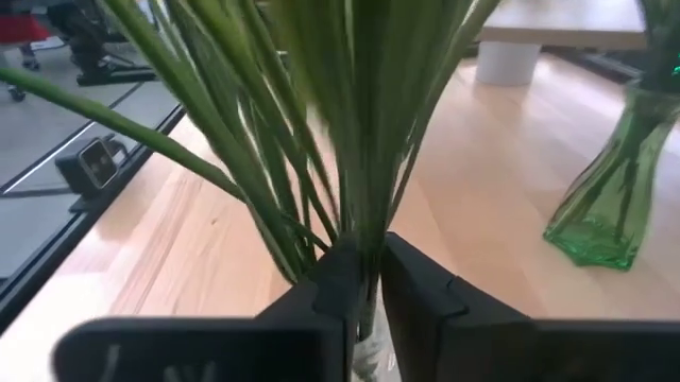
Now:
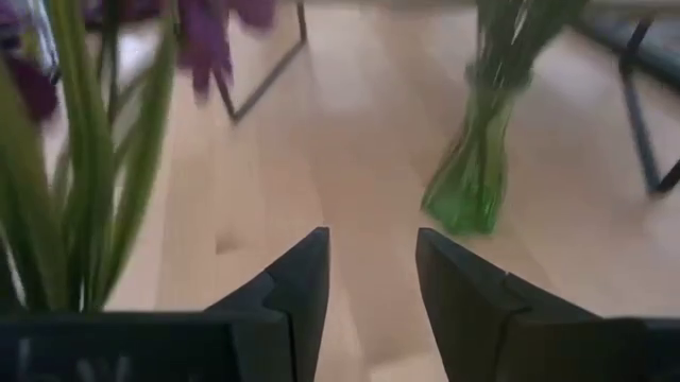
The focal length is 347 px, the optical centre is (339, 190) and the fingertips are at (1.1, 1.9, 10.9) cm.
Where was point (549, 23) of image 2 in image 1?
out of view
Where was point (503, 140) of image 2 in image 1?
[656, 158]
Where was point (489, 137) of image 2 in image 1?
[642, 153]
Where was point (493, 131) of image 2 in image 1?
[647, 147]
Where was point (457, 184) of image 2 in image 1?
[590, 208]
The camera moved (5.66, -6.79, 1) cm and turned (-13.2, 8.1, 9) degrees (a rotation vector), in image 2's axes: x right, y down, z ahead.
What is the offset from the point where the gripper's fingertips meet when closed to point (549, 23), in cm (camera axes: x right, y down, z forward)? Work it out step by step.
Same point in image 1: out of view, so can't triangulate
Depth by eye ≈ 16.5 cm
Right of the camera ≈ 10.2 cm
Down from the camera ≈ -8.0 cm
From the fingertips = (right, down, depth) - fingertips = (10.2, -8.0, 16.5) - (1.1, 1.9, 10.9) = (9.1, -9.9, 5.6) cm
Between the fingers? no
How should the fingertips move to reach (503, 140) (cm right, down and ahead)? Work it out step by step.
Same point in image 1: (656, 158)
Lens distortion: small
Corrected for the turn = (656, 158) rotated by (13.2, -8.1, -9) degrees = (578, 38)
Disparity in y = 38 - 140 = -102 px
Pixels from centre = 38 - 190 = -152 px
Depth = (focal length * move down - pixels from centre * move ahead) / disparity = (347 * (-6.79) - (-152) * 1) / (-102) = (-2356.13 - (-152)) / (-102) = -2204.13 / (-102) = 21.6 cm
Right of the camera = (x - centre x) * depth / focal length = (503 - 339) * 21.6 / 347 = 10.2 cm
Down from the camera = (y - centre y) * depth / focal length = (140 - 190) * 21.6 / 347 = -3.1 cm
From the fingertips = (right, down, depth) - fingertips = (10.2, -3.1, 21.6) - (1.1, 1.9, 10.9) = (9.1, -5.0, 10.7) cm
Between the fingers? no
